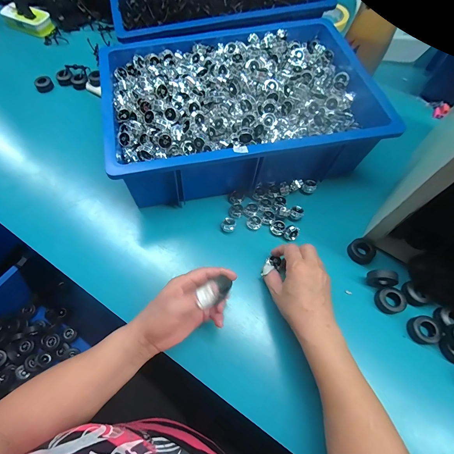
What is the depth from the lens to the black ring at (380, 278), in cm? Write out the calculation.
Edge pixels: (365, 279), (398, 279)
Physical size across the view: about 4.9 cm
Apparent size = 398 - 365 = 33 px
Focal length: about 260 px
Distance = focal length * physical size / apparent size = 260 * 4.9 / 33 = 38.6 cm
